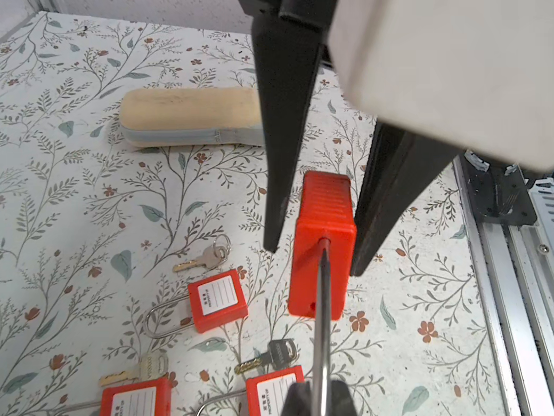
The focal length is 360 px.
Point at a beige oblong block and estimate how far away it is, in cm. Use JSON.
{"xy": [191, 117], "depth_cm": 42.9}
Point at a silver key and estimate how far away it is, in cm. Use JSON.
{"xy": [204, 258], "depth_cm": 35.8}
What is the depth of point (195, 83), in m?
0.541
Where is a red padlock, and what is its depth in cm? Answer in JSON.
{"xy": [323, 261], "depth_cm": 11.0}
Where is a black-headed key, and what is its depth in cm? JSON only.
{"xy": [271, 356], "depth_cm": 30.5}
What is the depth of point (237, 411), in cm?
28.0
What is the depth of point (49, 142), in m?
0.448
